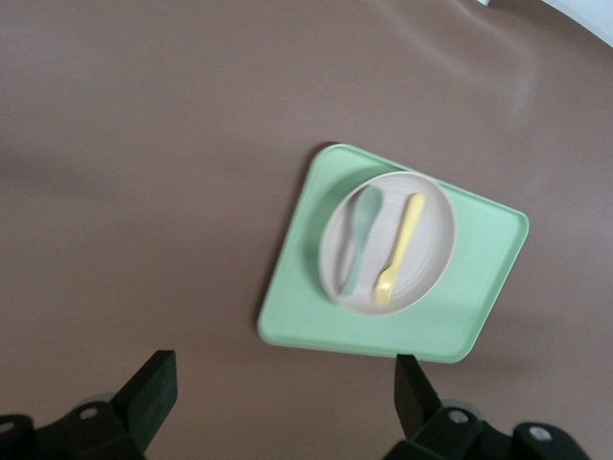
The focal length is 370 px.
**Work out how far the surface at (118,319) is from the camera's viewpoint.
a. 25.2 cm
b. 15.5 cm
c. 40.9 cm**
c.

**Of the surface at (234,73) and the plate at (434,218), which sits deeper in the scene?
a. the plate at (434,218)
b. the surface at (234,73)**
a.

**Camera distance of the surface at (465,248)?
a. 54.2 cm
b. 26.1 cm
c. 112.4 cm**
a.

